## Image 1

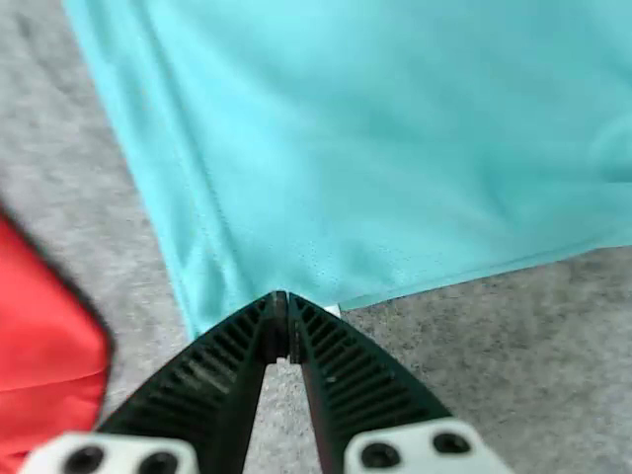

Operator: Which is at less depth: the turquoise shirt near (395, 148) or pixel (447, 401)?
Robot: The turquoise shirt near (395, 148).
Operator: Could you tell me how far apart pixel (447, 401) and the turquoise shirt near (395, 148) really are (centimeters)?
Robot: 10.2 cm.
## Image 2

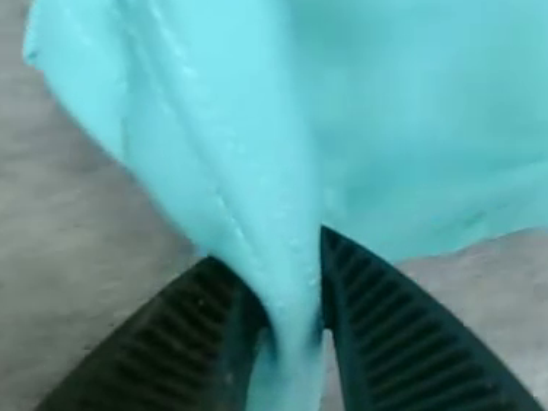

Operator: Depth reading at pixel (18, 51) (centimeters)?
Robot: 15.3 cm.
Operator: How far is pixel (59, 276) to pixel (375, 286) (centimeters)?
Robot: 10.2 cm.
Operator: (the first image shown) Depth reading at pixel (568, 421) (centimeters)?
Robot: 18.2 cm.
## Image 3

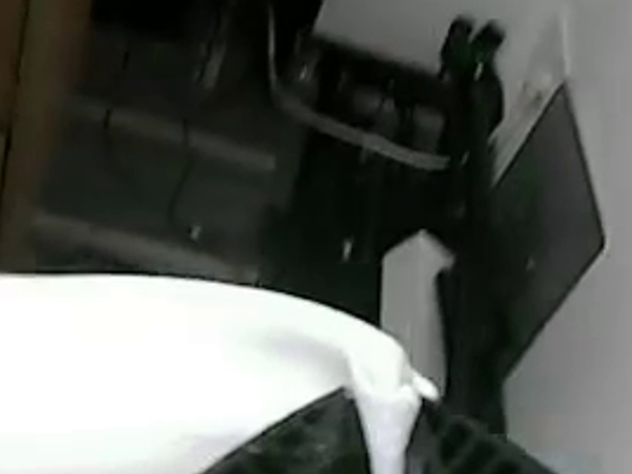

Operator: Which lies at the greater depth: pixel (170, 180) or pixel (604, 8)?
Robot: Pixel (170, 180).
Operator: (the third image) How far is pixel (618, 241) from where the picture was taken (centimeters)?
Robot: 89.9 cm.
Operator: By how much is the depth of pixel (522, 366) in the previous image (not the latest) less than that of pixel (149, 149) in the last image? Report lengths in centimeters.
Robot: 101.0 cm.
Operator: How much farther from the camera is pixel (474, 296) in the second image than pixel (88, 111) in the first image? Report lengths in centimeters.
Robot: 8.0 cm.
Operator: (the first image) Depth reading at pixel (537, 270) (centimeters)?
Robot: 16.7 cm.
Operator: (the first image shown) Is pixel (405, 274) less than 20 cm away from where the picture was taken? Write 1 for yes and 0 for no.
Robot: 1
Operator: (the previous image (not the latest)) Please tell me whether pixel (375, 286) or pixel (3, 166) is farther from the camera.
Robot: Pixel (3, 166).
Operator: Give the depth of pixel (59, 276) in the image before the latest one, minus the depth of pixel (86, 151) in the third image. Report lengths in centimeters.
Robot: -105.0 cm.
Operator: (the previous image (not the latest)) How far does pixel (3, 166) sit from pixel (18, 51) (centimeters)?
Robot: 2.9 cm.
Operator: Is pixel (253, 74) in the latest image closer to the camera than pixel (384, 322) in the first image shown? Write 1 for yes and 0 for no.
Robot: 0
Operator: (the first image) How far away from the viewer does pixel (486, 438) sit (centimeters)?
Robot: 18.3 cm.
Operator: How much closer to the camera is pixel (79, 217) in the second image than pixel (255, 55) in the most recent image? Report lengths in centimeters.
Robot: 115.9 cm.
